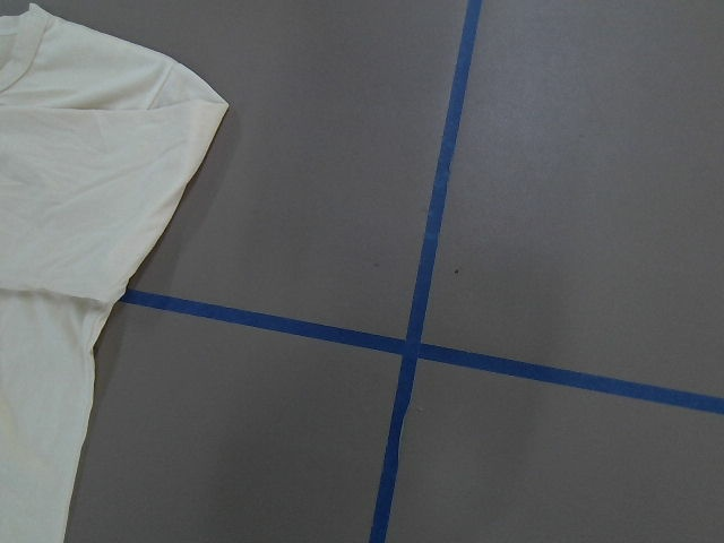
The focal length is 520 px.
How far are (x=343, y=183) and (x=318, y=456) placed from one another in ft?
0.612

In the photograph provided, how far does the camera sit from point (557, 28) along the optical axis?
381 mm

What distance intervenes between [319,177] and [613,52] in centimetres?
22.9

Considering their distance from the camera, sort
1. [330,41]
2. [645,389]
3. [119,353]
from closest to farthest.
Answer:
[645,389], [119,353], [330,41]

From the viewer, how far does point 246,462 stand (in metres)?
0.344

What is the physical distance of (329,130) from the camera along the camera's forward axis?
381mm

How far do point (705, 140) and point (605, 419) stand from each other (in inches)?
7.98

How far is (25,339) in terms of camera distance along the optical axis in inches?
14.54

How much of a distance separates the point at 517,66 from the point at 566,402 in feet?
0.778

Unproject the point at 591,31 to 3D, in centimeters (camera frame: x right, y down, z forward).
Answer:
(16.5, -17.3, 37.9)

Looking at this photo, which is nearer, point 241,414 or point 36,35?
point 241,414

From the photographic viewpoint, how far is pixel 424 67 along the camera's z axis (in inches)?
15.10

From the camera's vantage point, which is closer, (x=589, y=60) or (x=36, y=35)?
(x=589, y=60)

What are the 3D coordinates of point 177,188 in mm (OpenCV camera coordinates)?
(-135, -59, 378)

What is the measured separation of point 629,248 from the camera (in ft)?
1.150

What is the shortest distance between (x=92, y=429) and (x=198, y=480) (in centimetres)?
8.2

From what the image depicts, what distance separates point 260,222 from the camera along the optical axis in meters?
0.372

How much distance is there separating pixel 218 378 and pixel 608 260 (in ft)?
0.897

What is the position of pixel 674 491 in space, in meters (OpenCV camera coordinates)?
(0.193, 0.138, 0.323)

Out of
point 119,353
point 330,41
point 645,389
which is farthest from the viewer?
point 330,41

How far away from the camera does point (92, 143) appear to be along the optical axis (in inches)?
15.46

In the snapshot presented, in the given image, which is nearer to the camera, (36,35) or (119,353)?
(119,353)

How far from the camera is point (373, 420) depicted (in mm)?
343
